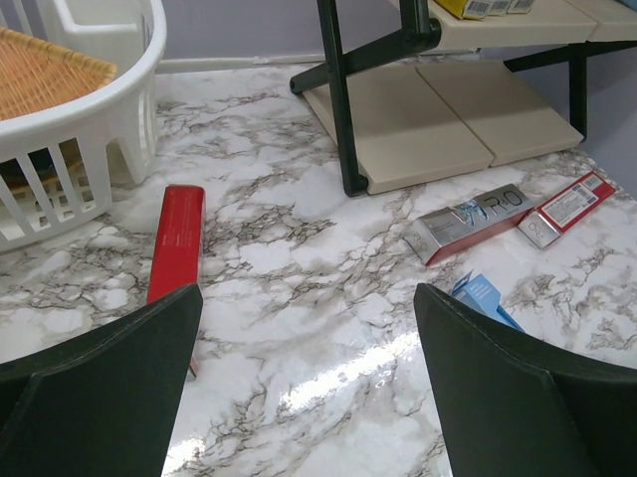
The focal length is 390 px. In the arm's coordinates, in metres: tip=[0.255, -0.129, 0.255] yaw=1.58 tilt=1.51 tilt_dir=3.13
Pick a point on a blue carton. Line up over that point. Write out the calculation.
Blue carton: pixel (476, 292)
Where the gripper would land: (253, 425)
Error right in the image ≈ 0.230 m
Error up in the image ≈ 0.139 m
Image right, in the arm's axes = (cos(yaw), sin(yaw)) = (cos(1.58), sin(1.58)) = (-0.009, 1.000)
Image up, in the arm's axes = (-sin(yaw), cos(yaw)) = (-1.000, -0.009)
Move = error right × image right + error up × image up = 0.230 × (-0.009, 1.000) + 0.139 × (-1.000, -0.009) = (-0.141, 0.229) m
Goal = tip + move = (0.255, -0.129) + (-0.141, 0.229) = (0.114, 0.100) m
Length of the move = √((-0.141)² + 0.229²) = 0.269 m
Lined up already (within 0.02 m)? 0.269 ≥ 0.02, so no
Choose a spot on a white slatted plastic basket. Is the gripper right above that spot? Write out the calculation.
White slatted plastic basket: pixel (122, 32)
Where the gripper would land: (253, 425)
Error right in the image ≈ -0.196 m
Error up in the image ≈ 0.385 m
Image right, in the arm's axes = (cos(yaw), sin(yaw)) = (cos(1.58), sin(1.58)) = (-0.009, 1.000)
Image up, in the arm's axes = (-sin(yaw), cos(yaw)) = (-1.000, -0.009)
Move = error right × image right + error up × image up = -0.196 × (-0.009, 1.000) + 0.385 × (-1.000, -0.009) = (-0.383, -0.199) m
Goal = tip + move = (0.255, -0.129) + (-0.383, -0.199) = (-0.128, -0.328) m
Length of the move = √((-0.383)² + (-0.199)²) = 0.432 m
Lined up (within 0.02 m)? 0.432 ≥ 0.02, so no
